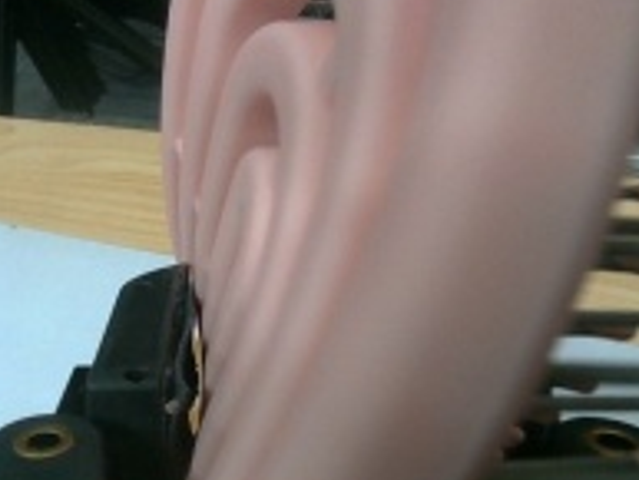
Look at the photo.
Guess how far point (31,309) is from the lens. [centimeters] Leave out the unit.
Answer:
31.9
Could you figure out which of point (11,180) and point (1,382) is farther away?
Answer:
point (11,180)
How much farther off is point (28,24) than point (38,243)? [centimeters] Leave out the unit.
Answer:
102.0
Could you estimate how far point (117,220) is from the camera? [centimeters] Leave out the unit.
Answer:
37.5
